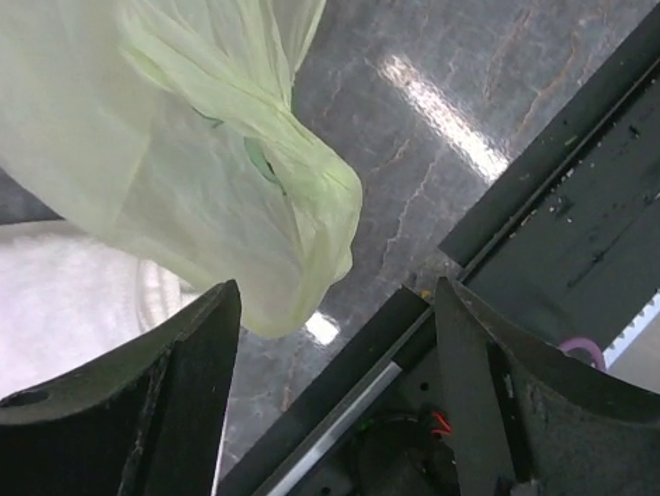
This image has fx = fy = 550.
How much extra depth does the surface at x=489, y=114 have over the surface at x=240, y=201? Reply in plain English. The surface at x=489, y=114 is farther from the camera than the surface at x=240, y=201 by 183 millimetres.
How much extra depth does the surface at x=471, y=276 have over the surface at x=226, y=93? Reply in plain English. The surface at x=471, y=276 is farther from the camera than the surface at x=226, y=93 by 250 millimetres.
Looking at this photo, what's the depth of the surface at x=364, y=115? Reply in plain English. The range from the camera to the surface at x=364, y=115 is 362 millimetres.
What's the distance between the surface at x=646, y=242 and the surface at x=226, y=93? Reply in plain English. Straight-line distance, the surface at x=646, y=242 to the surface at x=226, y=93: 363 millimetres.
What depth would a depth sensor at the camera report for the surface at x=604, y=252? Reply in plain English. Looking through the camera, the surface at x=604, y=252 is about 393 millimetres away.
